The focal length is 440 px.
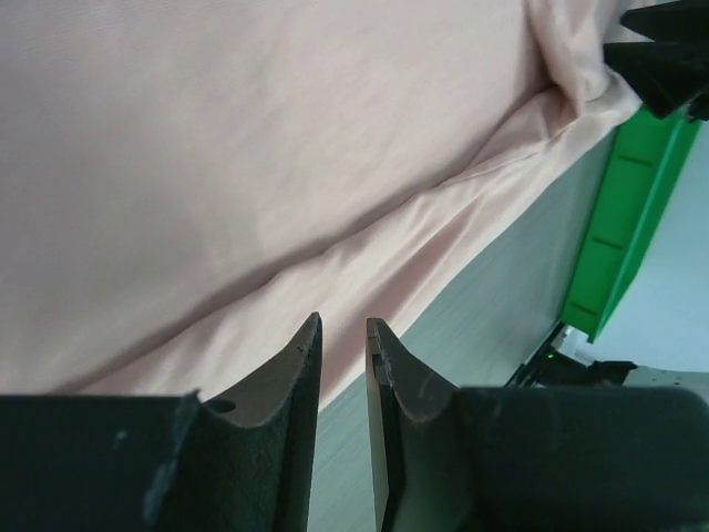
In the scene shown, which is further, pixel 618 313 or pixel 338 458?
pixel 618 313

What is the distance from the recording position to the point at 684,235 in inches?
29.55

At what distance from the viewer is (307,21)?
15.3 cm

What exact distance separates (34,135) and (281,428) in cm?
10.2

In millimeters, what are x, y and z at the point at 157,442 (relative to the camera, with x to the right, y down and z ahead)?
(-14, 13, 31)

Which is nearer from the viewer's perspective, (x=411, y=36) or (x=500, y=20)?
(x=411, y=36)

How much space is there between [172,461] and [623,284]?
92.8 centimetres

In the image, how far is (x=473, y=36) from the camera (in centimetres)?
23.0

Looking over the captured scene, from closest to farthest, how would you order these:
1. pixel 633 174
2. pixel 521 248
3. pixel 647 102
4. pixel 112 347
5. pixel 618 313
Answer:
pixel 112 347
pixel 647 102
pixel 521 248
pixel 633 174
pixel 618 313

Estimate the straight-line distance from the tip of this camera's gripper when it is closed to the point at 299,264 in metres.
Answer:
0.055

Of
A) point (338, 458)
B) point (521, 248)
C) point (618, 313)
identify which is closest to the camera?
point (338, 458)

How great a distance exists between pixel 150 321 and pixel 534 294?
0.485 metres

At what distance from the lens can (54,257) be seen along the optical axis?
122 millimetres

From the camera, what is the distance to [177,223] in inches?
5.73

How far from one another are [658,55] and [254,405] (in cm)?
39.8

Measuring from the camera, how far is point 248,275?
0.584 ft

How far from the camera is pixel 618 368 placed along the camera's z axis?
634 mm

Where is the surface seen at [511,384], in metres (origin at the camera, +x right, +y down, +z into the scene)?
(0.225, 0.167, 0.627)

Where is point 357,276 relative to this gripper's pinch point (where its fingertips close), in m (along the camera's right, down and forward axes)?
(0.004, -0.014, 0.075)

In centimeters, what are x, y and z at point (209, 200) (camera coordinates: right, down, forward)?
(-5.1, -2.4, 15.1)

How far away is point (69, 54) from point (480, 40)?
0.665 feet

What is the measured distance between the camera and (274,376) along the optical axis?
0.296 ft

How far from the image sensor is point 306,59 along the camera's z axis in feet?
0.519

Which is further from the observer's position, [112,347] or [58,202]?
[112,347]

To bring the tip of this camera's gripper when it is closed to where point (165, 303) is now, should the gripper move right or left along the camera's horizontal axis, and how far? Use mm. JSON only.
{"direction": "left", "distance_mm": 64}

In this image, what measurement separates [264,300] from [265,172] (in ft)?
0.181

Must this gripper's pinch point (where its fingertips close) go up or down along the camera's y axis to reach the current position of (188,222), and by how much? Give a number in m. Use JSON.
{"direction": "up", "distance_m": 0.034}
